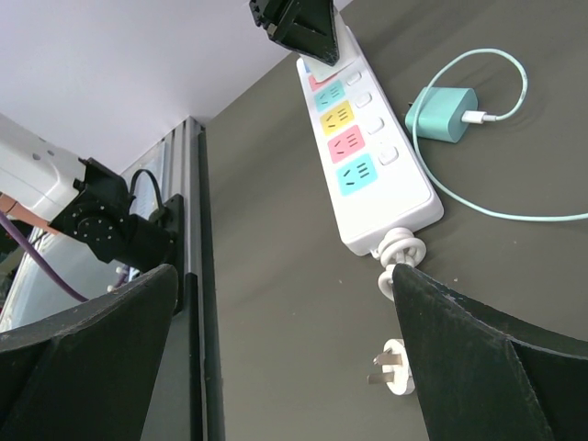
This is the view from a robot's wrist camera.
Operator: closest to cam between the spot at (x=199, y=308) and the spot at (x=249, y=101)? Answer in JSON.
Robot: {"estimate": "spot at (x=199, y=308)"}
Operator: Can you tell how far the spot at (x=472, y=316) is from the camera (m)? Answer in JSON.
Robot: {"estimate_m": 0.090}
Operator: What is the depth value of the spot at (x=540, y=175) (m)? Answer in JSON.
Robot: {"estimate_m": 0.248}
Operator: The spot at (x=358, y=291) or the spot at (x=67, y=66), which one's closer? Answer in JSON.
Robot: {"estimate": "spot at (x=358, y=291)"}
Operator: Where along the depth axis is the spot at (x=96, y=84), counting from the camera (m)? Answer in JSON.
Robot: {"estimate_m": 0.612}
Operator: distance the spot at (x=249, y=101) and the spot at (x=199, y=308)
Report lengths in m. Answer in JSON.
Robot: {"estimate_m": 0.329}
